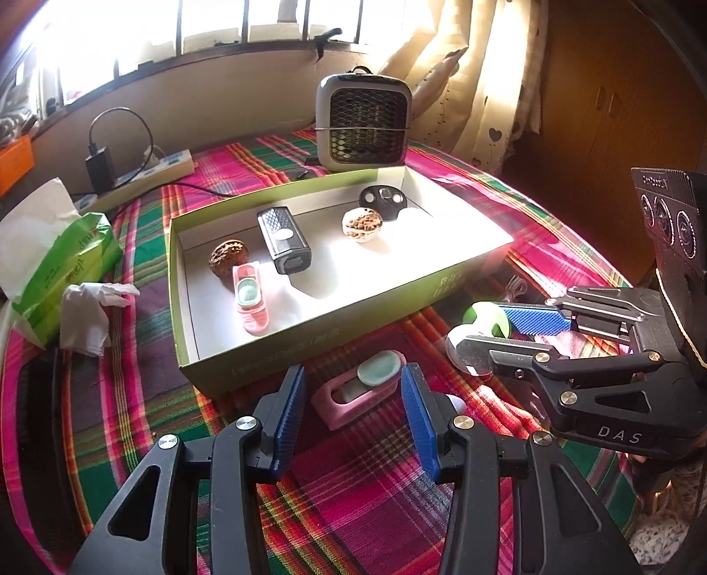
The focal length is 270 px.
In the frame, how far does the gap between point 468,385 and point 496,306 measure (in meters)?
0.051

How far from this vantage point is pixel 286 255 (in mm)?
173

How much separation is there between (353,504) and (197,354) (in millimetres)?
117

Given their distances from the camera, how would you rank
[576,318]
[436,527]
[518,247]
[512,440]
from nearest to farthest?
[512,440], [436,527], [576,318], [518,247]

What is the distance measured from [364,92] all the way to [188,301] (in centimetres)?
28.0

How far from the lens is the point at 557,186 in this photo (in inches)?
27.97

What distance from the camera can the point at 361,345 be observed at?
15.9cm

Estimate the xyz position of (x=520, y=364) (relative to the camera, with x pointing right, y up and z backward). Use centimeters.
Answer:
(7.7, -2.9, -10.5)

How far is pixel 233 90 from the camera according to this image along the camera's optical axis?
391 millimetres

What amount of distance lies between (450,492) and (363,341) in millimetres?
99

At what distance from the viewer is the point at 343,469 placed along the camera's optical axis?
11.1cm

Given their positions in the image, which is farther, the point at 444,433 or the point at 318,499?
the point at 318,499

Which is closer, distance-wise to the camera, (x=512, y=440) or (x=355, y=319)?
(x=512, y=440)

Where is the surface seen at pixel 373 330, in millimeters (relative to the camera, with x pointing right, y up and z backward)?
(12, -17, -161)

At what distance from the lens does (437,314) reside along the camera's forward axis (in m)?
0.178

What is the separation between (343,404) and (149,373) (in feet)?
0.400

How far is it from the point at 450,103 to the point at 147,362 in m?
0.878

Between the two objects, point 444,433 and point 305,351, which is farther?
point 305,351

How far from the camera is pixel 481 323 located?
14.5 centimetres

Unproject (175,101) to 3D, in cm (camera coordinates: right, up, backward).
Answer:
(-34.4, 38.7, -33.6)

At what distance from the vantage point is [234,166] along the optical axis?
0.337 metres

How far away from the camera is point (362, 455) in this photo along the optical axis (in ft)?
0.384

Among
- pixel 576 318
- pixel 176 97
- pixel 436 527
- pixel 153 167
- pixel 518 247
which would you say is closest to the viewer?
pixel 436 527
